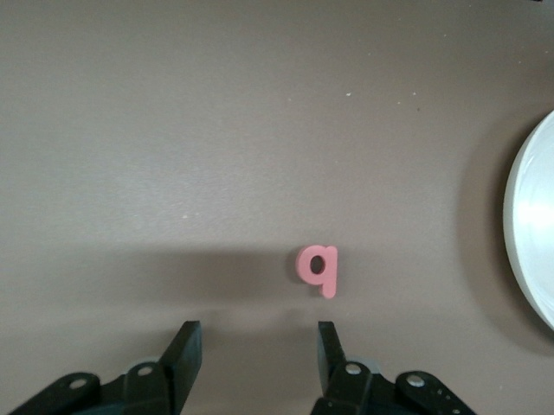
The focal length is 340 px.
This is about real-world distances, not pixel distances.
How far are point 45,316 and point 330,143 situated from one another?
0.645 feet

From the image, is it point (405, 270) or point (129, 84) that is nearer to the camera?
point (129, 84)

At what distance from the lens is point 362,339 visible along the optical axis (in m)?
0.221

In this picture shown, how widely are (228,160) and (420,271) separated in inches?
5.99

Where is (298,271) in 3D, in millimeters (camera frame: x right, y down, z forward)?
(12, 37, 209)

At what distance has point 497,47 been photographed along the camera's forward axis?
262 millimetres

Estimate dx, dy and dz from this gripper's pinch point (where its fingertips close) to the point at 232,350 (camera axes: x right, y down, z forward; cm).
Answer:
(-1.8, 2.2, 3.8)

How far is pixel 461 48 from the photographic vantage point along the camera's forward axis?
0.254m

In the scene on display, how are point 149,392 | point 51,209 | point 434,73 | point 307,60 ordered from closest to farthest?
point 149,392 → point 51,209 → point 307,60 → point 434,73

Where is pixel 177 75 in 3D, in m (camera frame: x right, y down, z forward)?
(-0.063, -0.084, 0.206)

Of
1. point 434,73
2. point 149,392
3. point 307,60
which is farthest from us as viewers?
point 434,73

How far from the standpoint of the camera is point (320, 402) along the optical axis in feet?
0.296

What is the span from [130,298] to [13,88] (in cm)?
13.4

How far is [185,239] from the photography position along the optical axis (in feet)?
0.658

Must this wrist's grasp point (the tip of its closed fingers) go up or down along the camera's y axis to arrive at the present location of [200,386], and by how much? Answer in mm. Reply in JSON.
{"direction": "down", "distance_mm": 41}

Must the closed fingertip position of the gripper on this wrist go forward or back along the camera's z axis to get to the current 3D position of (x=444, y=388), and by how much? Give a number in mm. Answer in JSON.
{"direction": "back", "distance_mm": 62}

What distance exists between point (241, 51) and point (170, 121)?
0.215 feet

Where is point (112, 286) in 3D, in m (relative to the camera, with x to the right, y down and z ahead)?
(-0.095, 0.043, 0.190)

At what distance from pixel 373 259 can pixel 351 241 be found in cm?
2.1

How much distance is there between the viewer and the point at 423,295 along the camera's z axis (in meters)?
0.234

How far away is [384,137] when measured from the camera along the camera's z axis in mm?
234

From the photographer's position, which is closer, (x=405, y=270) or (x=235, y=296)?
(x=235, y=296)

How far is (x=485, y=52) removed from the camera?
0.849 ft

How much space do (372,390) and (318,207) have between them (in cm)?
12.8

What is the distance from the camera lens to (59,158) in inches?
7.40

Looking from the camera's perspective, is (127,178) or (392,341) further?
(392,341)

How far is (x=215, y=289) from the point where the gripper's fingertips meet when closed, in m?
0.050
